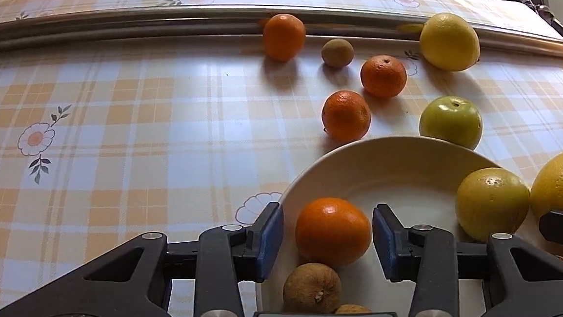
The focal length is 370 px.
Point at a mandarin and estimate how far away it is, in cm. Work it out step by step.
Pixel: (333, 230)
Opposite edges: (333, 197), (333, 267)
Size in the image = 267 - 197 = 70 px
Physical size ≈ 3.4 cm
Distance = focal length · physical size / size in the image = 370 · 3.4 / 70 = 18.0 cm
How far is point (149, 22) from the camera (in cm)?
28.4
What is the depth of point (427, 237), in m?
0.10
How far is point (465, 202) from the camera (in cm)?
20.0
